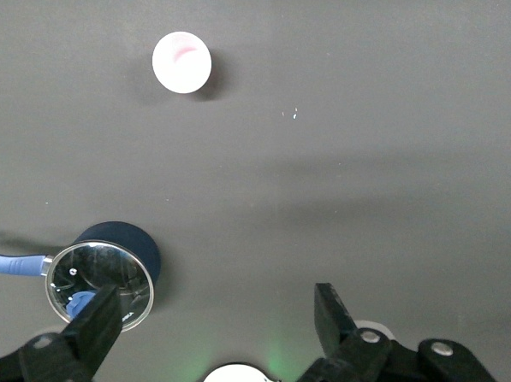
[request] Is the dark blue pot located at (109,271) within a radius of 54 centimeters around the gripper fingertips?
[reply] Yep.
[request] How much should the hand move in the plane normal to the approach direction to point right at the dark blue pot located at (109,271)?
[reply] Left 20.0 centimeters, down 11.6 centimeters.
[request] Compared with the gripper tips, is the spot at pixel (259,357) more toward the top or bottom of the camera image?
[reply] Bottom.
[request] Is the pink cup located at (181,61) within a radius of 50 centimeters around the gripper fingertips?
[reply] Yep.
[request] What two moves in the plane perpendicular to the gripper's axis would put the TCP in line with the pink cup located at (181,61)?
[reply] Left 7.2 centimeters, up 20.3 centimeters.
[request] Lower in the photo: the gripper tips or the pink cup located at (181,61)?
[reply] The gripper tips.
